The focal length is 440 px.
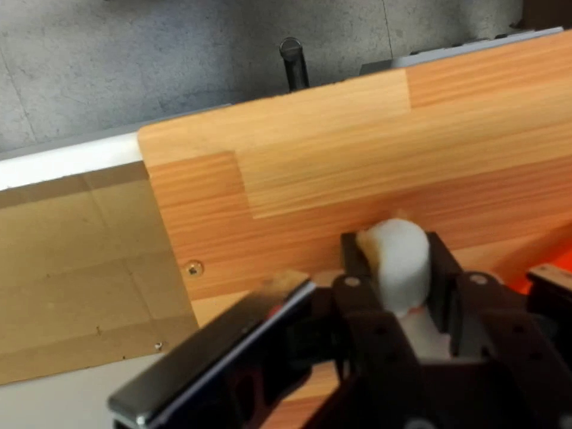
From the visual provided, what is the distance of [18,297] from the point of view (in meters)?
0.31

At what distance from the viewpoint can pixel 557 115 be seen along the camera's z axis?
0.496ft

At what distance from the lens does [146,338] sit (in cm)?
31.4

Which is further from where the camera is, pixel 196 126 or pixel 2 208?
pixel 2 208

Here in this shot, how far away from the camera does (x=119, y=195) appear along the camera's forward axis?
0.888ft

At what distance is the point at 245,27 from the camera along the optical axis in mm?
671

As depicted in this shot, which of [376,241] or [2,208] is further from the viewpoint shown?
[2,208]

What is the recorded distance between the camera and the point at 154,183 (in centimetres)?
17.7

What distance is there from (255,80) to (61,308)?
1.593 feet

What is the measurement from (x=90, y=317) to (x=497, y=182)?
10.70 inches

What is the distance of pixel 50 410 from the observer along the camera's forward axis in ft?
0.98

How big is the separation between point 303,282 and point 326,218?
51 mm

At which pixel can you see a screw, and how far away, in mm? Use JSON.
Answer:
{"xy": [194, 269], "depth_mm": 184}

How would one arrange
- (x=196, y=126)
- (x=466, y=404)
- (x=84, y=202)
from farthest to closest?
(x=84, y=202) → (x=196, y=126) → (x=466, y=404)

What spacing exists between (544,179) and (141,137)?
0.506ft

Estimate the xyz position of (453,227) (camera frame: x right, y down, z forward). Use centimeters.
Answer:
(6.6, 0.5, 16.9)

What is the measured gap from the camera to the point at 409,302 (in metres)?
0.15

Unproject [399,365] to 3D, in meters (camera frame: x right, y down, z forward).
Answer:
(0.022, 0.029, 0.083)
